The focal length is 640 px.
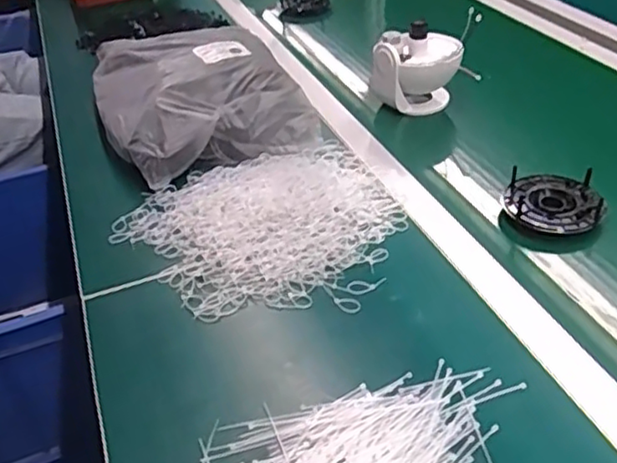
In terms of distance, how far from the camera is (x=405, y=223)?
0.683 meters

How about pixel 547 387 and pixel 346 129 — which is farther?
pixel 346 129

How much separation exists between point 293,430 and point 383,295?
16.6 cm

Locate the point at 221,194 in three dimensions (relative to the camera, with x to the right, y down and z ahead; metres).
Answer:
(-0.097, -0.042, 0.722)

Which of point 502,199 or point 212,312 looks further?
point 502,199

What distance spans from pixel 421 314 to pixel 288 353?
0.409 feet

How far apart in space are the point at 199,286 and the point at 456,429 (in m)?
0.277

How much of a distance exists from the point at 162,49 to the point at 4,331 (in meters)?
0.444

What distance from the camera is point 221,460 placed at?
0.475m

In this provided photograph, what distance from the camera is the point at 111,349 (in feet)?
1.873

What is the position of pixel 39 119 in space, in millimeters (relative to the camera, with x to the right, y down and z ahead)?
(-534, -222, 1277)

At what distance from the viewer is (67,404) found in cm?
97.8

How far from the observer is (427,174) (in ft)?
2.940

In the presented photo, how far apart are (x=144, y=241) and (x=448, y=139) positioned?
453 millimetres

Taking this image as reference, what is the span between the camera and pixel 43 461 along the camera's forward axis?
0.997 m

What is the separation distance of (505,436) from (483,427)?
0.054 feet

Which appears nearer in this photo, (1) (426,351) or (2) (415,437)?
(2) (415,437)

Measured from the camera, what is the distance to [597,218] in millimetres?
644

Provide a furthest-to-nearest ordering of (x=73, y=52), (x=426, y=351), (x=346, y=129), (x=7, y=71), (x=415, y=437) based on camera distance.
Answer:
(x=346, y=129) → (x=7, y=71) → (x=73, y=52) → (x=426, y=351) → (x=415, y=437)

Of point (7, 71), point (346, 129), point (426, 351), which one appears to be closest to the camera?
point (426, 351)

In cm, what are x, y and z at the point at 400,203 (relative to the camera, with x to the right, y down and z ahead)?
(10.2, -3.1, 71.0)

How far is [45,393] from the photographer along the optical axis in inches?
37.48

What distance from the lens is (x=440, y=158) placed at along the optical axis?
2.980 feet
